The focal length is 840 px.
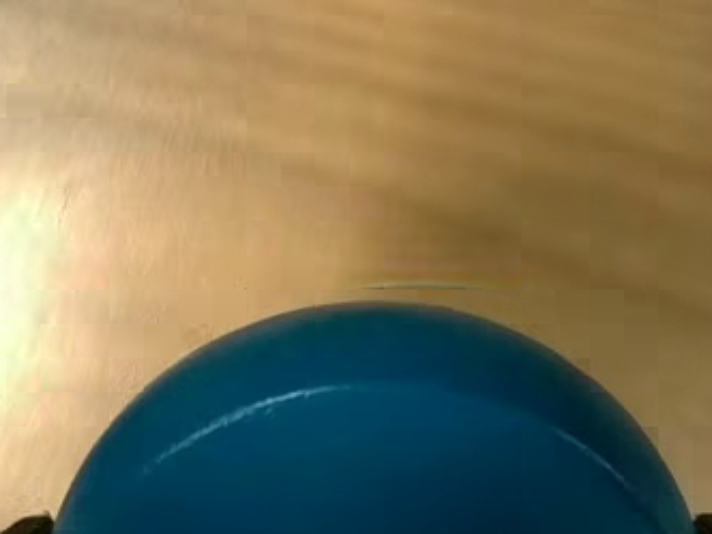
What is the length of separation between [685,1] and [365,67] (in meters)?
0.060

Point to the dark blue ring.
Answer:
(374, 387)

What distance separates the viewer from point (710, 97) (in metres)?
0.154

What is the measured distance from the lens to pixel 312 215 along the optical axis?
0.160m

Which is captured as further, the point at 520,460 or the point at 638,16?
the point at 638,16

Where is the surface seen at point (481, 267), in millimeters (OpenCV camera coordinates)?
(24, 0, 162)

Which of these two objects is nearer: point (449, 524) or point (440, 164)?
point (449, 524)

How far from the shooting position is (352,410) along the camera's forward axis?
0.248ft

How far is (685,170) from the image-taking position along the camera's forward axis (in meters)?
0.157

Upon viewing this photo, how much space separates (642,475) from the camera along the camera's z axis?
0.081 metres

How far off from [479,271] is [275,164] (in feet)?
0.145

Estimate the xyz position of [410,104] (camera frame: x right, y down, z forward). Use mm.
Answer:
(10, -30, 155)

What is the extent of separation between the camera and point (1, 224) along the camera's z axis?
0.161 m

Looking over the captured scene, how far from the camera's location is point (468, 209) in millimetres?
159

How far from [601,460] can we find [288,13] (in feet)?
0.340

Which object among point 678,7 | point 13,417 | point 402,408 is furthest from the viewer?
point 13,417

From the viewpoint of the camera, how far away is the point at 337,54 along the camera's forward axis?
0.501 ft

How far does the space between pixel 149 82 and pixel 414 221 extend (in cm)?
5.6
